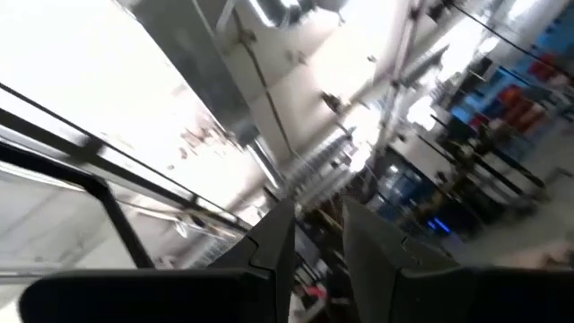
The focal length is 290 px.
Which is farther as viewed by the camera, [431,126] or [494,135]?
[431,126]

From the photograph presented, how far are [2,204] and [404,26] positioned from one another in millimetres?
4410

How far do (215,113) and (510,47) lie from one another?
3509 millimetres

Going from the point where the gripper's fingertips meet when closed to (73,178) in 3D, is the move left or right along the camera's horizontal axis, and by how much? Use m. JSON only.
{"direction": "left", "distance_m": 0.654}

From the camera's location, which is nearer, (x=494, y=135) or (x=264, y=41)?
(x=264, y=41)

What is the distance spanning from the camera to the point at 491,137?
3769 millimetres

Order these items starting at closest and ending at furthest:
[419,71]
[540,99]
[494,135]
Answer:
[540,99]
[494,135]
[419,71]

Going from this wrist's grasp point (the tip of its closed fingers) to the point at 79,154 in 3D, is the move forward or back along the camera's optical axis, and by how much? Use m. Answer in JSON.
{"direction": "forward", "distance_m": 1.399}

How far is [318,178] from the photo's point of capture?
5.094 meters

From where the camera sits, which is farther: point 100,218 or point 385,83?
point 385,83

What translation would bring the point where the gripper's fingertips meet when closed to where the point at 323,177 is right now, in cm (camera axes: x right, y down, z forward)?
(60.2, 24.2, 502.4)

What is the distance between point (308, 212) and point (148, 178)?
3.331 meters

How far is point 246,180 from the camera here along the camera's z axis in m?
4.244

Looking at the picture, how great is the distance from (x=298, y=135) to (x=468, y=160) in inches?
95.20

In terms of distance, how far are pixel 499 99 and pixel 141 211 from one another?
462.5 cm

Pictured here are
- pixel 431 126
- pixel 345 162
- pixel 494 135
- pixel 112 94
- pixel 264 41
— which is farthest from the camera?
pixel 345 162

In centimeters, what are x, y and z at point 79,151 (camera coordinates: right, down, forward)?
(-109.0, -5.8, 150.4)

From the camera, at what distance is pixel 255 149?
12.275 feet

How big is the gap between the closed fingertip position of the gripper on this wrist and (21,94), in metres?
1.547

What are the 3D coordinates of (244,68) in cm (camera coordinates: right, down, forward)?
(-45.2, -96.1, 298.6)

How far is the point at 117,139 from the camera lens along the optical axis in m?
2.364

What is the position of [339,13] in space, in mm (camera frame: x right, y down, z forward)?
(494, -1439, 2810)

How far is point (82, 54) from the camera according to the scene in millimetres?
1782

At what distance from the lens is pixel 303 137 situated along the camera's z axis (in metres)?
4.654

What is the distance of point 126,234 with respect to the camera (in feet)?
2.779

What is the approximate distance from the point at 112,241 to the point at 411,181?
4.248 metres

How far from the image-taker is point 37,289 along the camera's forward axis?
0.034 metres
